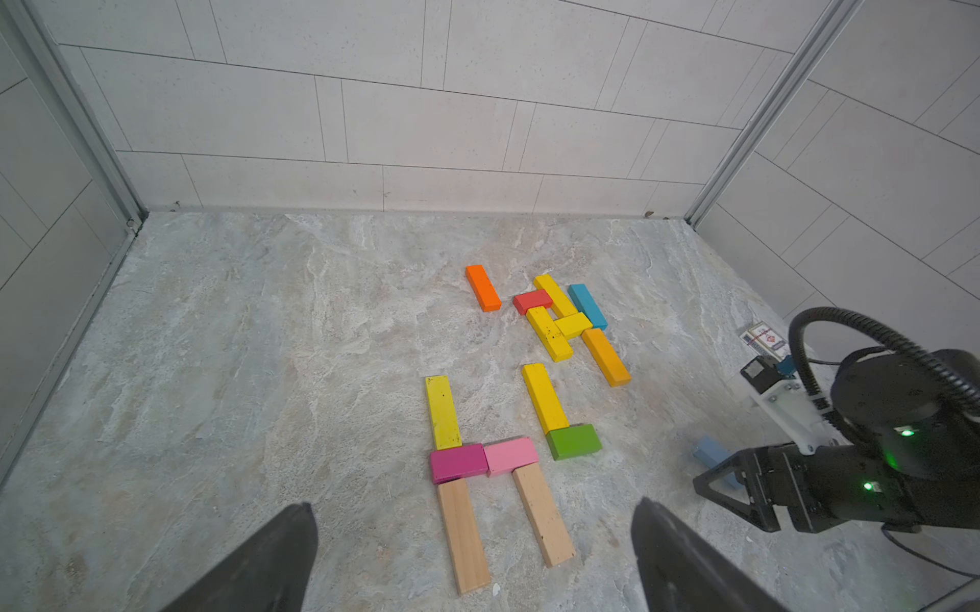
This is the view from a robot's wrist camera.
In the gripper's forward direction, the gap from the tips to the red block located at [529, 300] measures forty-two centimetres.
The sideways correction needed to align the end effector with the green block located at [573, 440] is eleven centimetres to the right.
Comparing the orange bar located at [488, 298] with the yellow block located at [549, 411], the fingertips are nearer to the yellow block.
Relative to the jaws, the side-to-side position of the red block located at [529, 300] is eight centimetres to the right.
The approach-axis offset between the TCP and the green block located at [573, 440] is twenty-three centimetres.
